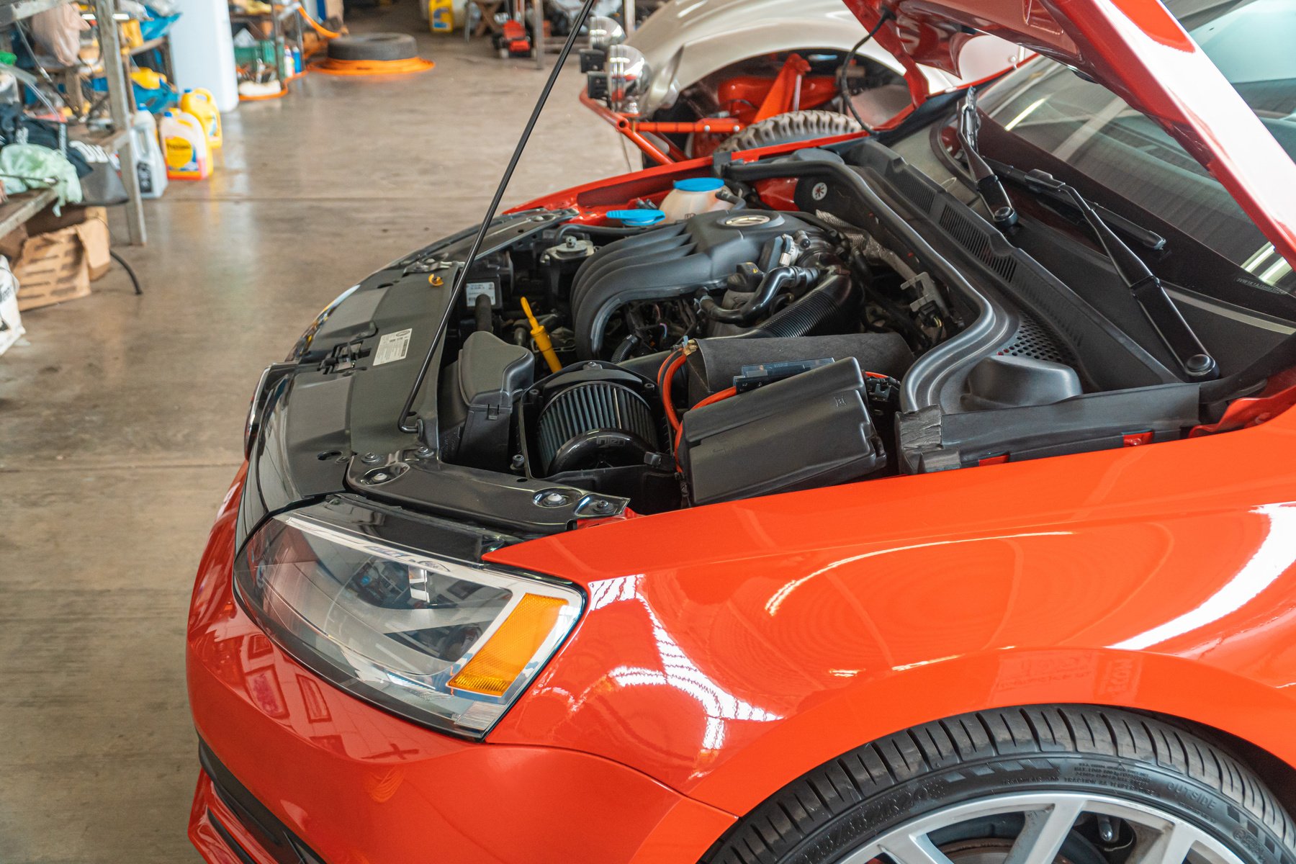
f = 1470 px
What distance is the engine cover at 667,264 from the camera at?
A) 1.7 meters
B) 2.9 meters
B) 2.9 meters
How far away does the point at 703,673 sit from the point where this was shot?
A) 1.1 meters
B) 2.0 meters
B) 2.0 meters
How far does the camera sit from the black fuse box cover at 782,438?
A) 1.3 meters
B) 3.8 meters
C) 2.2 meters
C) 2.2 meters
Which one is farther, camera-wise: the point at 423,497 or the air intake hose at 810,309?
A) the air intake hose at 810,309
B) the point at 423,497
A) the air intake hose at 810,309
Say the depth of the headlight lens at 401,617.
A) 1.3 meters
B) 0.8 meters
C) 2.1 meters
C) 2.1 meters
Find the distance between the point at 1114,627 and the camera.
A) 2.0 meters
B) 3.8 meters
A) 2.0 meters
